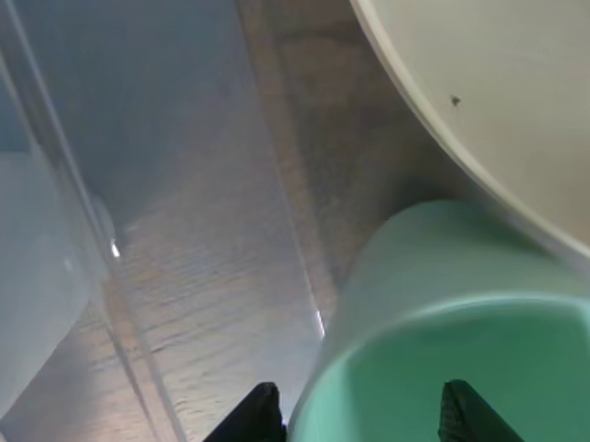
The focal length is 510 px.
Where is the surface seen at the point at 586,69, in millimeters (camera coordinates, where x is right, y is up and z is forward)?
(87, 45, 142)

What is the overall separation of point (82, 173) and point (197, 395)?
0.095m

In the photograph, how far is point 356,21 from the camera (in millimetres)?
154

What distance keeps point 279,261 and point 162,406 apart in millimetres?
83

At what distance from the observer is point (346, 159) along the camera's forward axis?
0.168 m

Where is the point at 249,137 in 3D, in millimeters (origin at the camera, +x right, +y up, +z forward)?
(-14, 27, 172)

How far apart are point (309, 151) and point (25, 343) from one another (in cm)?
9.5

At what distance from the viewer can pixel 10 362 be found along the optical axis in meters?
0.129

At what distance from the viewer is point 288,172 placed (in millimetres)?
173

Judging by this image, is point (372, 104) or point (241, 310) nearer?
point (372, 104)

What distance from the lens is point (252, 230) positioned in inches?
7.19

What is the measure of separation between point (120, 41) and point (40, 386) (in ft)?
0.466

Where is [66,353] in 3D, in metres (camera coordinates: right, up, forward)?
(-0.088, -0.052, 0.213)

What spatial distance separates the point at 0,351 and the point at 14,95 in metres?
0.093

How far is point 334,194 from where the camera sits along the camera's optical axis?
17.3cm

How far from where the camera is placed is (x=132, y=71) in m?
0.171

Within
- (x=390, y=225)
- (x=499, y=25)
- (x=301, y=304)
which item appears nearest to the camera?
(x=499, y=25)

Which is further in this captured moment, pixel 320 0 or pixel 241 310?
pixel 241 310

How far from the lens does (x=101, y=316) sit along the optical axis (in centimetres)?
20.5

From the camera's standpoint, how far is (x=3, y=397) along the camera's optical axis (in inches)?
5.05

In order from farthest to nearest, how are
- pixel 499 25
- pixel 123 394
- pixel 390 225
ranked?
1. pixel 123 394
2. pixel 390 225
3. pixel 499 25

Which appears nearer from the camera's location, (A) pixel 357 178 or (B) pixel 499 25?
(B) pixel 499 25

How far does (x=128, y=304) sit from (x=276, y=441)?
0.415ft
